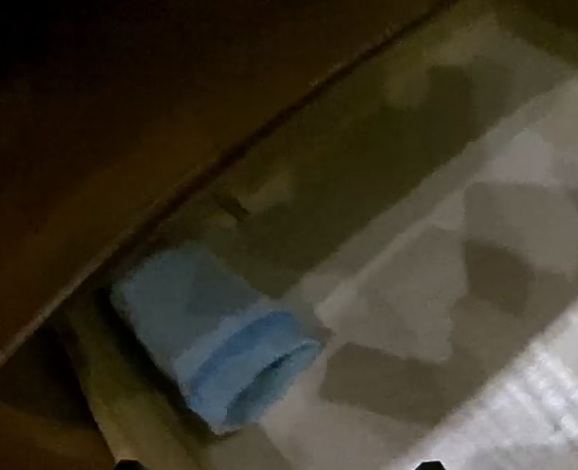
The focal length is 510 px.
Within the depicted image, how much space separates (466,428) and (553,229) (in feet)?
0.36

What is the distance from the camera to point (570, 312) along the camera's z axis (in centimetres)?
21.1

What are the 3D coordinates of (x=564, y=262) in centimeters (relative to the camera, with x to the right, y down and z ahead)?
(13.4, 0.9, 22.4)

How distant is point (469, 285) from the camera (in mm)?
236

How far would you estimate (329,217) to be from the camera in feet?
0.92

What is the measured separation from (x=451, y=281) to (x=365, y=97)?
0.13 m

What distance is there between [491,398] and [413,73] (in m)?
0.21

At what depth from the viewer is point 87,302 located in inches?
10.08

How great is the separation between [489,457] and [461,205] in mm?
128

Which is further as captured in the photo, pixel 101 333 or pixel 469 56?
pixel 469 56

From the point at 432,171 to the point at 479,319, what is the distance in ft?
0.29

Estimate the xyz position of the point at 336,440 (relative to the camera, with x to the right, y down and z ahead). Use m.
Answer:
(0.022, 0.093, 0.220)

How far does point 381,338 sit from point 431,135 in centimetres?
12.4

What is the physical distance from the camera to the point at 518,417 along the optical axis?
19.7 cm

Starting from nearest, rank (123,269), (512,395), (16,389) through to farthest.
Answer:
(16,389) → (512,395) → (123,269)

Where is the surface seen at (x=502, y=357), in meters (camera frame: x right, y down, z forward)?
(0.097, 0.052, 0.213)

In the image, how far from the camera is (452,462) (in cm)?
19.7

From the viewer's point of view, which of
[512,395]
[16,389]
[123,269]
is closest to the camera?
[16,389]

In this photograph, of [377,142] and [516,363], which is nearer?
[516,363]

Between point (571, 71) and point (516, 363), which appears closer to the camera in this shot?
point (516, 363)

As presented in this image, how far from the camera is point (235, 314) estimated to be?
231mm

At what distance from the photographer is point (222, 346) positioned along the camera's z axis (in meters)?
0.22

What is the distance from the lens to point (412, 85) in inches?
12.12
